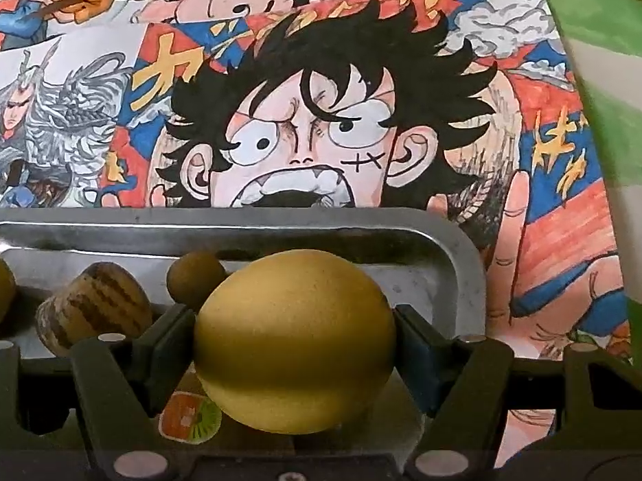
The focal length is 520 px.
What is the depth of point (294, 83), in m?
0.284
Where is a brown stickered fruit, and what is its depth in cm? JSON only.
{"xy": [101, 300], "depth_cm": 19.9}
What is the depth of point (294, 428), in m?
0.121
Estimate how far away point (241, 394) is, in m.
0.119
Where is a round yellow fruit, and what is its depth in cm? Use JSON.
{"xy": [295, 335], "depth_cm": 11.7}
